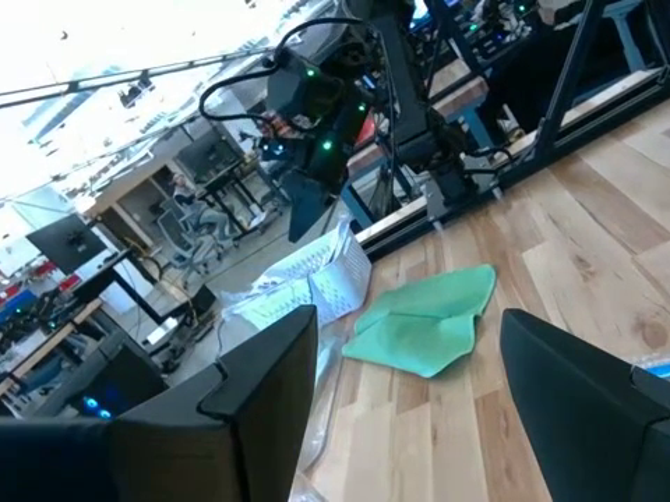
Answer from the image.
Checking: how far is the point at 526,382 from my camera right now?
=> 3.5 inches
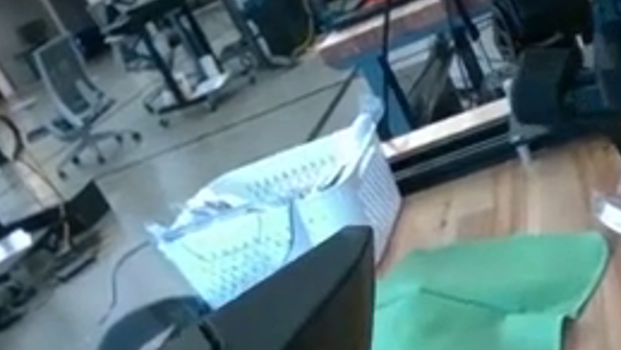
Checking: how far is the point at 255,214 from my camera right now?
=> 26.1 inches
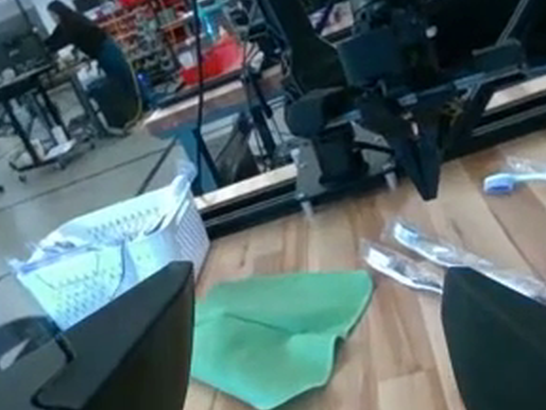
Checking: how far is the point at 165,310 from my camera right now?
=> 3.4 inches
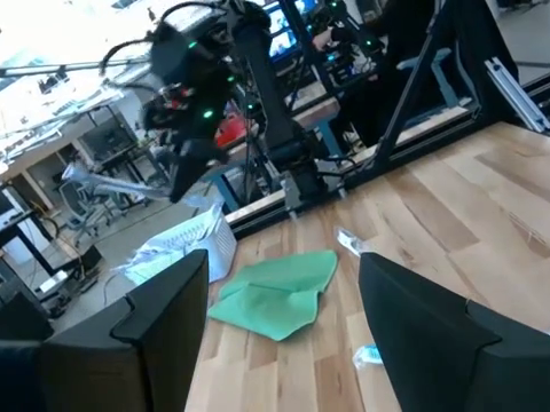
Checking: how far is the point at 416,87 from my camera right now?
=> 26.3 inches
